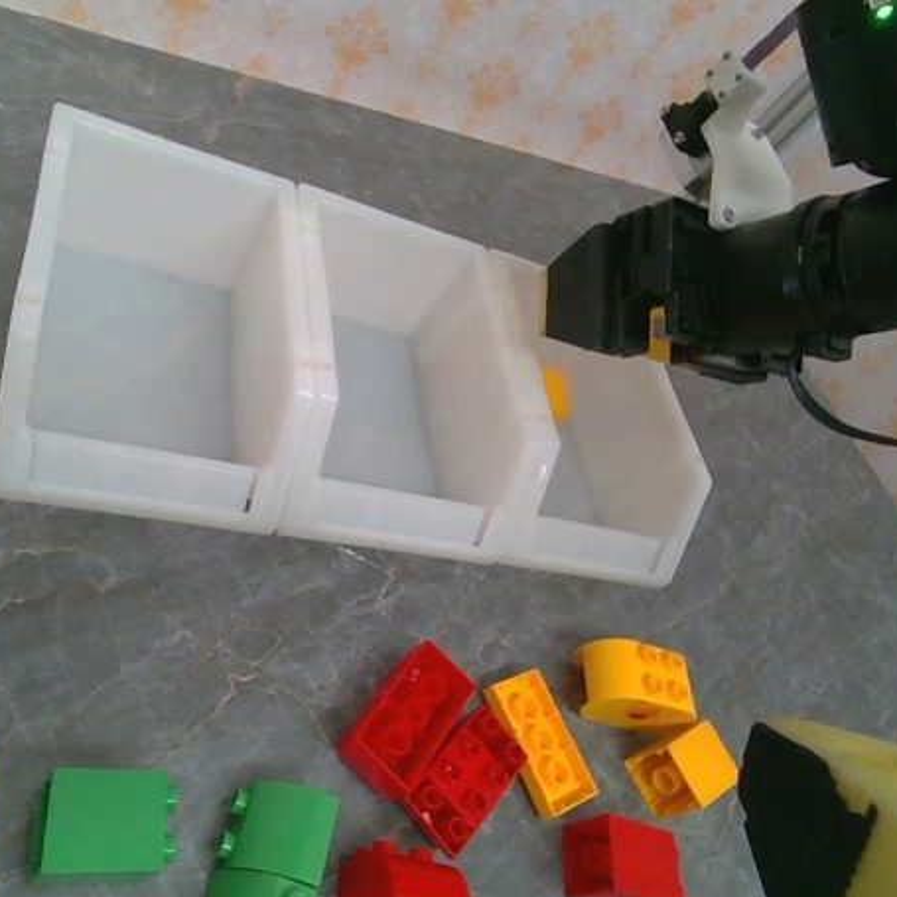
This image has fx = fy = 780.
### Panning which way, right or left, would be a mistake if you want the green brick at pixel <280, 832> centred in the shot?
right

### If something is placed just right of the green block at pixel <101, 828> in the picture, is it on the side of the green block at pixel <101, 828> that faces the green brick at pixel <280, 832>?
yes

